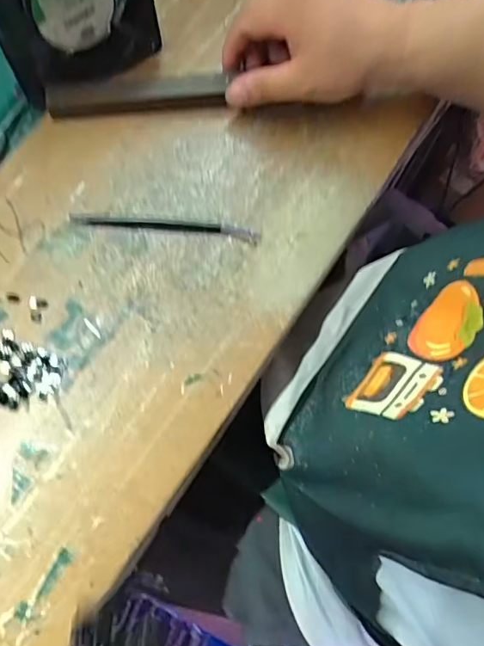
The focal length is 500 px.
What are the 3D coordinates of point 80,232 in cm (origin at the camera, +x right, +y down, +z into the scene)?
(-12.6, -6.4, 39.5)

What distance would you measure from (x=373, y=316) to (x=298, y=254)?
0.076 metres

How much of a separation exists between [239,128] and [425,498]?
32.7cm

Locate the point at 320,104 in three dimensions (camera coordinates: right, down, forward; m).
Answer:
(0.059, -0.163, 0.426)

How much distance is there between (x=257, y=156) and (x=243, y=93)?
0.158 ft

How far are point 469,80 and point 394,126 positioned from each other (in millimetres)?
62

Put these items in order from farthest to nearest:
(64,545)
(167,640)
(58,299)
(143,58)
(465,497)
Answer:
(167,640)
(143,58)
(58,299)
(64,545)
(465,497)

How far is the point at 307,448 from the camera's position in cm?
32.4

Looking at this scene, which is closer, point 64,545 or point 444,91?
point 64,545

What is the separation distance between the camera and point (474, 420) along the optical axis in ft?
0.805

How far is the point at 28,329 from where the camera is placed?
36.1 cm

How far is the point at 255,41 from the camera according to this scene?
0.419 m

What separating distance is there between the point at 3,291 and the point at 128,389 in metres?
0.122

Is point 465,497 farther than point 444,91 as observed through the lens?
No

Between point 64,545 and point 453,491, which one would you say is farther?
point 64,545

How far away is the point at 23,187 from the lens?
40.5 centimetres

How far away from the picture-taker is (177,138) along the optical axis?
1.405 ft

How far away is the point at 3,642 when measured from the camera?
27.9cm

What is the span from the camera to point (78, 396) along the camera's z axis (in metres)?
0.343

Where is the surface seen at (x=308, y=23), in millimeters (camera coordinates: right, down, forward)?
(44, -200, 388)

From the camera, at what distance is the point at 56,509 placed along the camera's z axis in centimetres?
31.2

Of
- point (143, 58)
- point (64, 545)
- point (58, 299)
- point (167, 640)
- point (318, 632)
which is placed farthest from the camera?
point (167, 640)

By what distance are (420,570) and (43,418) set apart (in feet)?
0.839
